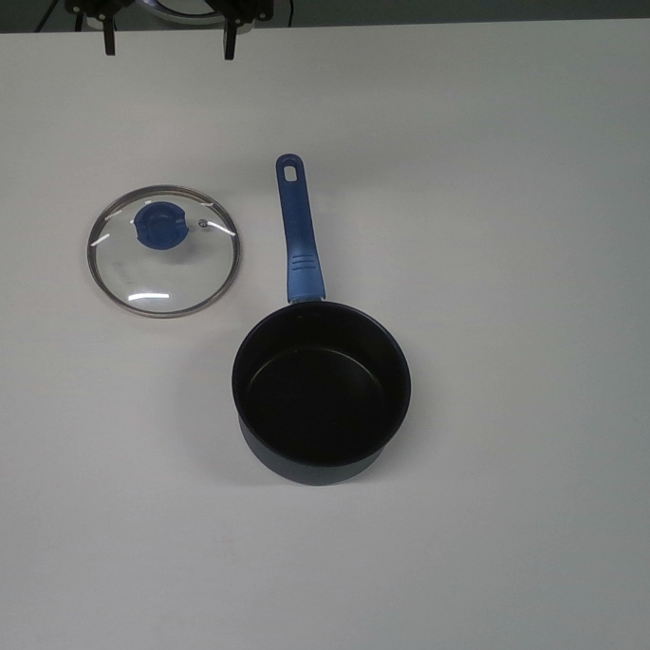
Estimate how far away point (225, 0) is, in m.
0.612
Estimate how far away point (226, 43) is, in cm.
65.5
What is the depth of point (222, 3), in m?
0.611
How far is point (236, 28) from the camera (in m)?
0.647
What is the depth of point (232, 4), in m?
0.621
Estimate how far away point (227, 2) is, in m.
0.614
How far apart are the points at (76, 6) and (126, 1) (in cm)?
3.8
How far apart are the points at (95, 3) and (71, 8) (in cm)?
1.8
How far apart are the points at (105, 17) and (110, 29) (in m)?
0.014
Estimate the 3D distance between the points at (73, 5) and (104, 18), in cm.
2.5
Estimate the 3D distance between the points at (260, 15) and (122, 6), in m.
0.101
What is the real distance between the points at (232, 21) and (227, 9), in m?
0.013
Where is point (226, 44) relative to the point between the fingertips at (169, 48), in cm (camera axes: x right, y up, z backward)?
4.6, -0.2, 1.5
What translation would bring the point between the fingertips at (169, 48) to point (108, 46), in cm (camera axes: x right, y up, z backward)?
-4.4, -0.5, 2.0
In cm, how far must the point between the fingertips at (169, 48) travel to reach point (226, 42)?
4.9
